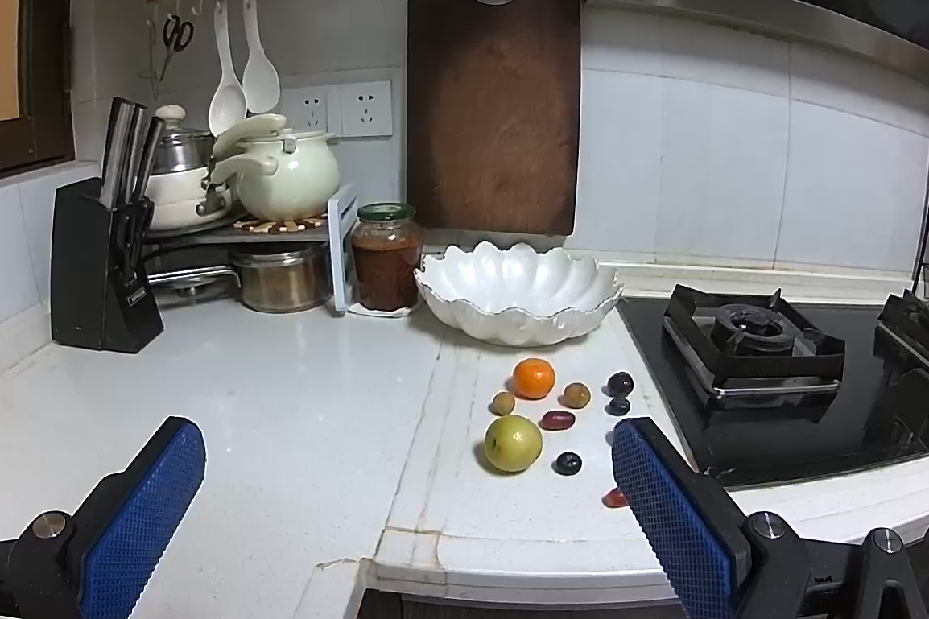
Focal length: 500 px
Suppose the green apple and the jar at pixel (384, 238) traded spots. Would the green apple then be farther from the camera than the jar? yes
With columns numbered from the right edge, is the column shift that would bring the black knife block at pixel (102, 300) to the centre negative or positive? negative
With the photo rotated by one half turn, is the jar to the right or left of the black knife block at pixel (102, 300)? left
If someone denied that the black knife block at pixel (102, 300) is farther from the camera than the green apple, would they be right or wrong? wrong
Would the jar have a smaller row number than the green apple in an image array where row 0 is the top? yes
Standing equally far from each, which of the green apple or the jar would call for the longer focal length to fill the shot? the green apple
